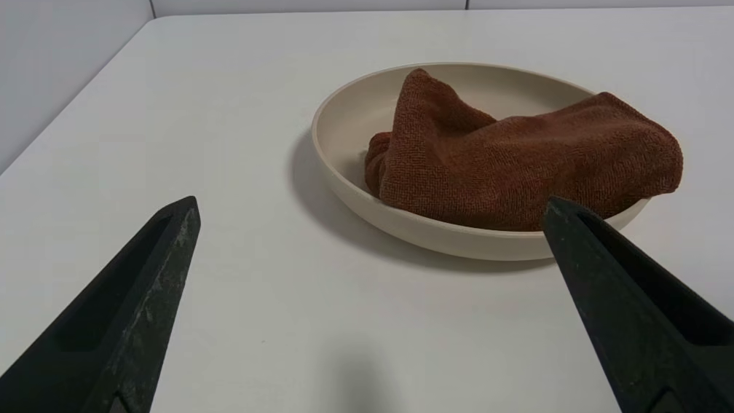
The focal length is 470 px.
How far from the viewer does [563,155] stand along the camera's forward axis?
24.5 cm

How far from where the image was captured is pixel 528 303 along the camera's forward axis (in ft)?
0.81

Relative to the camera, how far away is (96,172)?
12.65 inches

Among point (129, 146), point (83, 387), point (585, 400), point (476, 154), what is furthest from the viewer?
point (129, 146)

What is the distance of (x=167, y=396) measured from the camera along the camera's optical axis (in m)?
0.20

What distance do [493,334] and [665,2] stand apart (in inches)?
21.45

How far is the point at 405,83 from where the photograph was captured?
0.26 meters

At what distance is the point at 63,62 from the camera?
0.39 m

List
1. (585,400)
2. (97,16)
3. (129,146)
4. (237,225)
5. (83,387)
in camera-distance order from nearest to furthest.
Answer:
1. (83,387)
2. (585,400)
3. (237,225)
4. (129,146)
5. (97,16)

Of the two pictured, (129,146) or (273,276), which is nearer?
(273,276)

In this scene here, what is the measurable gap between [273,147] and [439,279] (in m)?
0.16

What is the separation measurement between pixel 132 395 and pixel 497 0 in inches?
23.65

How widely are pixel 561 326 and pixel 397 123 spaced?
0.13m

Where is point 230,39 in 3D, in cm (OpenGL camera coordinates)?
(-14.7, 17.8, -49.4)

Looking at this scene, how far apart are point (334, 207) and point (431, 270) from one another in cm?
7.5

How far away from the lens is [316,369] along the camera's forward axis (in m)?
0.22

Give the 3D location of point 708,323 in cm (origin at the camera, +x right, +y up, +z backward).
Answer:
(5.7, -2.0, -8.2)

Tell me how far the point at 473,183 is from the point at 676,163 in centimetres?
10.0

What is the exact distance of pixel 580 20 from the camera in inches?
21.79

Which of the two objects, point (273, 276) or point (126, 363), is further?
point (273, 276)

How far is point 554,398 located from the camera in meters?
0.21

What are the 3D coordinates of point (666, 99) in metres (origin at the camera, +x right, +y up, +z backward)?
(0.253, 0.091, -0.420)

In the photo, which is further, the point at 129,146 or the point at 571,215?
the point at 129,146
